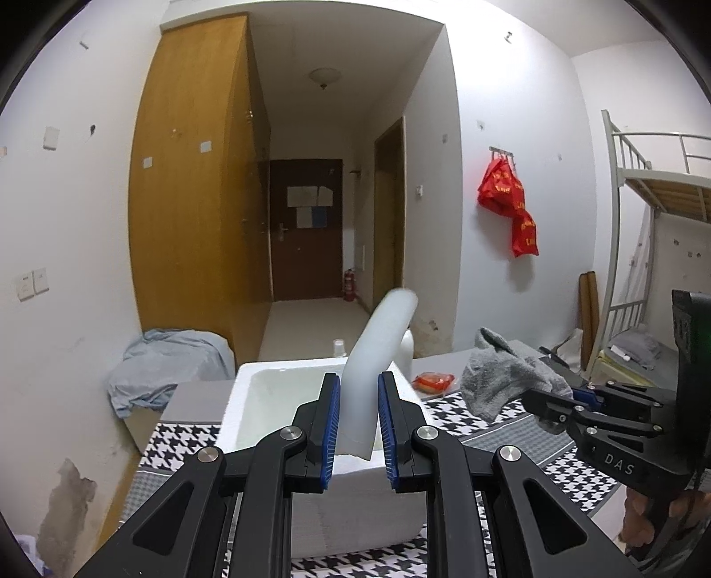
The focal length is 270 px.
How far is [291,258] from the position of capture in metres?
3.766

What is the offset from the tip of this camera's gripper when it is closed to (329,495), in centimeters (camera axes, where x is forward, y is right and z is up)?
(3.0, -2.0, -9.6)

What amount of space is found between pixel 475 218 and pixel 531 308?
81.6 cm

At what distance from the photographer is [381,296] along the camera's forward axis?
10.022 feet

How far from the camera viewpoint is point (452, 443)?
2.74 inches

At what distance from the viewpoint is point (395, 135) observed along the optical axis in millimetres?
2076

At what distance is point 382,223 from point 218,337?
2.096 metres

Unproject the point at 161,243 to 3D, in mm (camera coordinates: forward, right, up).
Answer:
(1136, -1031, 345)

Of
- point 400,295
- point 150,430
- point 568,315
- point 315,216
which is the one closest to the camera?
point 400,295

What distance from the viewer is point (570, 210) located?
1.542 metres

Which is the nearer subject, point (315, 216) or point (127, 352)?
point (127, 352)

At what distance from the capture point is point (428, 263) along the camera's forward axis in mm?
1817

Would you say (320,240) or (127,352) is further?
(320,240)

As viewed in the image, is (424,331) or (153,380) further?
(424,331)

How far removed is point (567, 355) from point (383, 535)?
2.187m

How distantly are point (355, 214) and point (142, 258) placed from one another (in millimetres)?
2986

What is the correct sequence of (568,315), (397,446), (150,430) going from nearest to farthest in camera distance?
1. (397,446)
2. (150,430)
3. (568,315)

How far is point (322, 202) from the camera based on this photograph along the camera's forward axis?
143.21 inches

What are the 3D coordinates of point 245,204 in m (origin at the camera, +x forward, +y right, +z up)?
(1.829, -0.843, 0.787)

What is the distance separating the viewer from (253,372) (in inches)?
11.17

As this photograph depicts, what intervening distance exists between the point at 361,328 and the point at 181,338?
6.357 feet

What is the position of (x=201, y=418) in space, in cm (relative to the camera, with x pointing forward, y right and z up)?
(41.2, -28.5, -19.9)

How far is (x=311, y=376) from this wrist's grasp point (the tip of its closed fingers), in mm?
187

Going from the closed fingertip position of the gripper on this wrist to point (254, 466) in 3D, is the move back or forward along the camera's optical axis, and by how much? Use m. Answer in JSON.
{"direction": "back", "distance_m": 0.072}

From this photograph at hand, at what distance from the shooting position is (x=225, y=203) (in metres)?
1.262

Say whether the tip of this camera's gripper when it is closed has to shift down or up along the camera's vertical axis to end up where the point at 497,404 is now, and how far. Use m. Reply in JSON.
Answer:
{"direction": "down", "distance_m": 0.031}

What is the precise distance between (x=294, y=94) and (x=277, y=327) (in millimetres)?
2603
